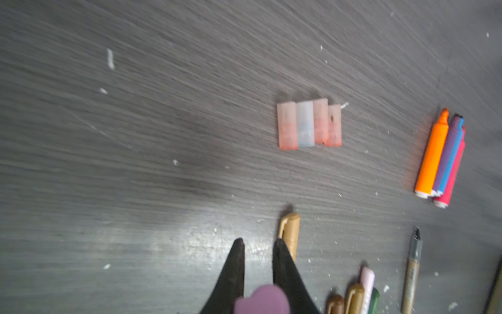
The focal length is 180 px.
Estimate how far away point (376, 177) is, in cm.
21.0
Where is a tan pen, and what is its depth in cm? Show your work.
Location: (290, 221)
Edge pixels: (278, 235), (298, 237)
Span in pixels = √((298 − 278)² + (237 − 235)²) = 20 px
Real span ≈ 1.7 cm
Distance from the camera = focal length × real span / span in pixels = 180 × 1.7 / 20 = 15.3 cm
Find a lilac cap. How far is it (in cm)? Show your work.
Location: (267, 301)
Edge pixels: (238, 299), (287, 299)
Span in pixels = 287 − 238 = 49 px
Real span ≈ 1.6 cm
Distance from the camera = focal length × real span / span in pixels = 180 × 1.6 / 49 = 5.9 cm
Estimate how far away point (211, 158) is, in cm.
13.2
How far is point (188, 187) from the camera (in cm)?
12.7
